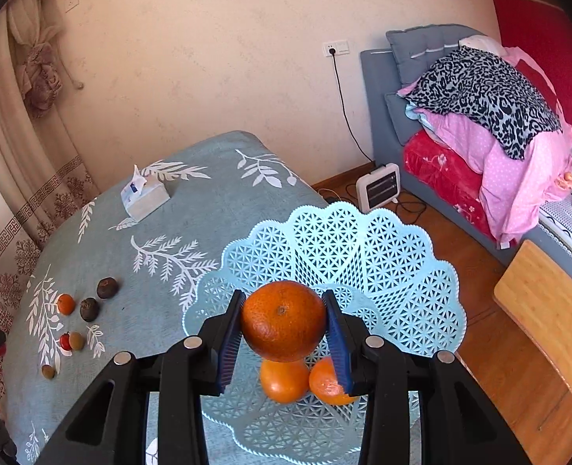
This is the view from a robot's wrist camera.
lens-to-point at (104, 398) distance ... 0.04 m.
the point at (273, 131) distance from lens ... 1.29 m.
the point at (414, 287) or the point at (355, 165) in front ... The point at (414, 287).
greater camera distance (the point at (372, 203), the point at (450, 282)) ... The point at (372, 203).
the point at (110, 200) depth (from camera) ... 0.53 m.
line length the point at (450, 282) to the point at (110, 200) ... 0.73 m.
